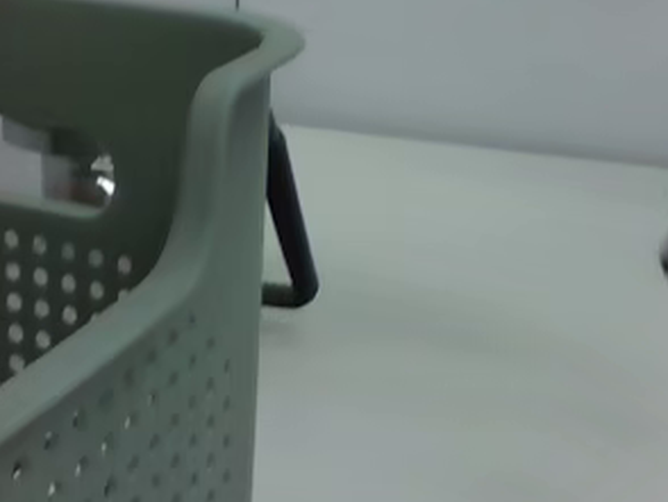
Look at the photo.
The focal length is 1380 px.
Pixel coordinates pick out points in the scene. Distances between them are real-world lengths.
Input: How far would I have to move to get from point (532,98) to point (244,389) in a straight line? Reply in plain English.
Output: 0.616 meters or so.
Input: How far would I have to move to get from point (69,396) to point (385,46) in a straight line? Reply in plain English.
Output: 0.727 meters or so.
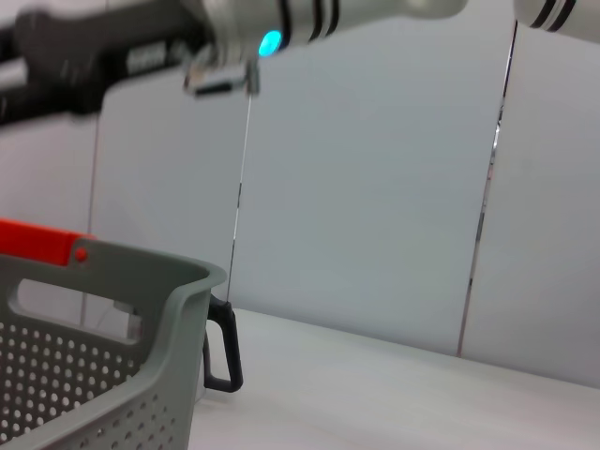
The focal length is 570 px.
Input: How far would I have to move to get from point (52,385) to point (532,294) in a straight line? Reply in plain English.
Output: 0.665 meters or so.
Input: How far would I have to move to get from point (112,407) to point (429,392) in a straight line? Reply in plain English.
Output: 0.540 meters or so.
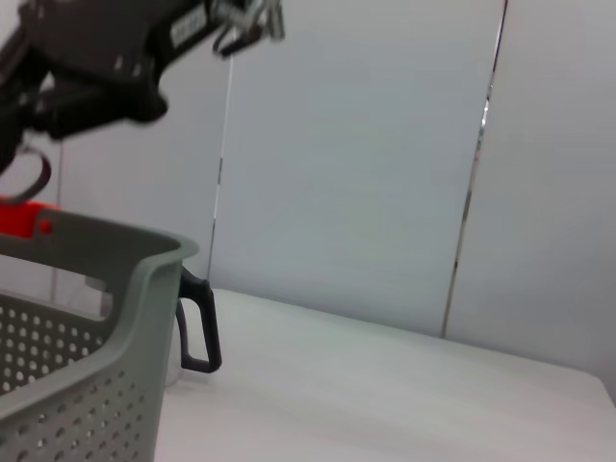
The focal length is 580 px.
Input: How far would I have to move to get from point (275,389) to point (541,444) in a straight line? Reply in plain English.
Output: 0.264 meters or so.
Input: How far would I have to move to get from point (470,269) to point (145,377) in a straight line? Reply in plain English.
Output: 0.643 meters or so.
